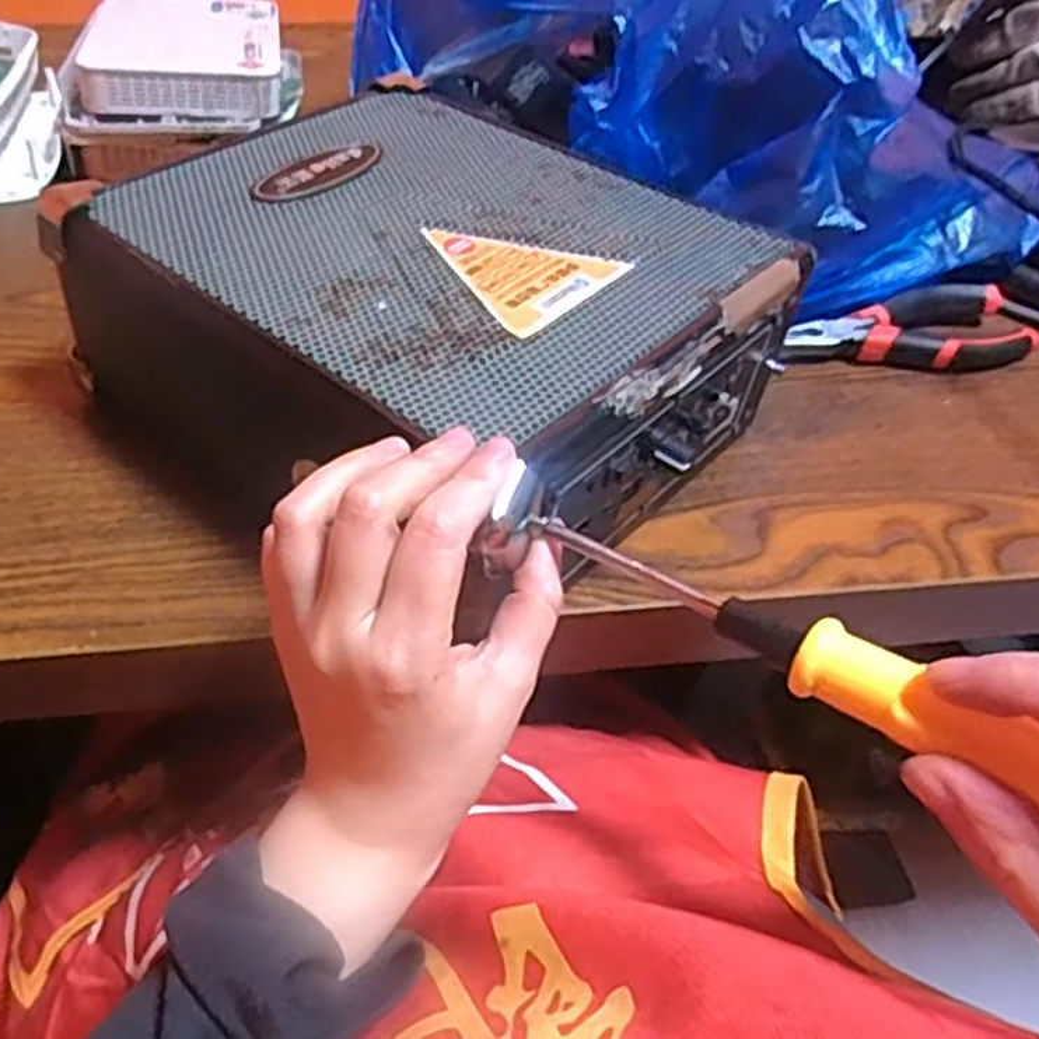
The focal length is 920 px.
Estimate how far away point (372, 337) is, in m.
0.344
